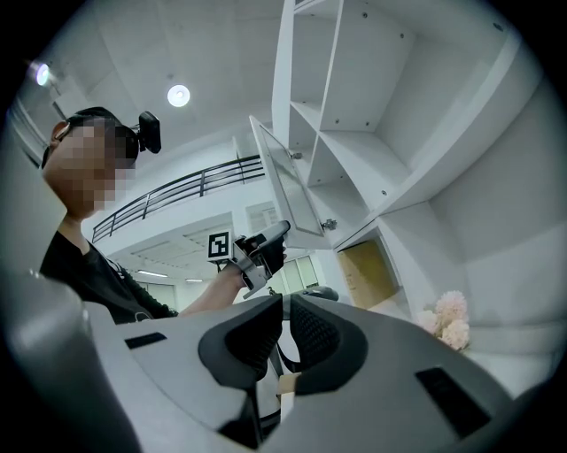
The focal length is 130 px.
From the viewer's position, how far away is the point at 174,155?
3.029 metres

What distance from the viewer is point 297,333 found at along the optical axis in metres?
0.092

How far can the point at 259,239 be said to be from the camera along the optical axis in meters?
0.276

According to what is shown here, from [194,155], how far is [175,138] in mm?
745

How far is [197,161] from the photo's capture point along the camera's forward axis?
3023 mm

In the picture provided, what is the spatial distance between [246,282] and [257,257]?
61 millimetres

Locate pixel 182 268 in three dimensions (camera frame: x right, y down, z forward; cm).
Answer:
(-373.8, 150.8, 413.4)

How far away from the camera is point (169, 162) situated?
308.5cm

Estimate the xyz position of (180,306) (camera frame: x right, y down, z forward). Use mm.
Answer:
(-4767, 3620, 4684)

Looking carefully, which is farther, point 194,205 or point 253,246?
point 194,205

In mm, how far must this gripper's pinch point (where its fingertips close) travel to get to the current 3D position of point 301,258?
5762

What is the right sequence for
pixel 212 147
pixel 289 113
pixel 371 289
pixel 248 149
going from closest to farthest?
1. pixel 371 289
2. pixel 289 113
3. pixel 212 147
4. pixel 248 149

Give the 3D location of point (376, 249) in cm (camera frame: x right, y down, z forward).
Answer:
(35.1, 8.1, 44.7)

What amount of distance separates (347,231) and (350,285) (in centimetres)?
22.3

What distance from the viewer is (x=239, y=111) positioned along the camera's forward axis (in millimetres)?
2713

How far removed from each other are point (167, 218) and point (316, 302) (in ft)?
9.377

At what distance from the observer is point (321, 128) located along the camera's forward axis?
363 millimetres

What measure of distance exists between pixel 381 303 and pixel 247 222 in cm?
180.2

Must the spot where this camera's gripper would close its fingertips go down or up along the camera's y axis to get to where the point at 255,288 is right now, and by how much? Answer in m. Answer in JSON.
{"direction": "down", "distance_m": 0.074}

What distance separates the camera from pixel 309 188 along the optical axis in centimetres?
62.5

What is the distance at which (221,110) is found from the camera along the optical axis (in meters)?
2.568

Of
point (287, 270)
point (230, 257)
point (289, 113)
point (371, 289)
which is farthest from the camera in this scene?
point (287, 270)

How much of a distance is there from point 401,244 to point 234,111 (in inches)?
165.35

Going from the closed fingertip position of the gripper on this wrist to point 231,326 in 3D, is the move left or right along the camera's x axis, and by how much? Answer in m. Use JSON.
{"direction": "left", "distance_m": 0.020}

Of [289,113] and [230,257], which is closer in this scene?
[230,257]

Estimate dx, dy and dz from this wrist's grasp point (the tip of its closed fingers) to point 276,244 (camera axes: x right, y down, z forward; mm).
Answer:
(-11, -12, 211)

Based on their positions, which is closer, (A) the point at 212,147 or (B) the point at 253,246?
(B) the point at 253,246
